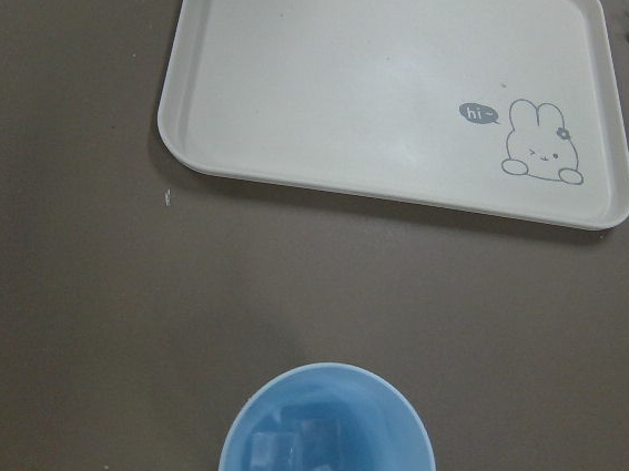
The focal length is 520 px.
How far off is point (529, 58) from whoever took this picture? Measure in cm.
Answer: Somewhere near 37.6 cm.
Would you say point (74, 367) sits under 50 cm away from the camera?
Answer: Yes
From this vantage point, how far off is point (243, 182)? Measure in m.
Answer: Roughly 0.304 m.
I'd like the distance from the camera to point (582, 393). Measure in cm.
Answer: Maybe 29.1 cm.
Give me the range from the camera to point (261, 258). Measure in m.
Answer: That's 0.289 m.
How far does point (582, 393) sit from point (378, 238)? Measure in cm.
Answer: Roughly 14.7 cm in a straight line.
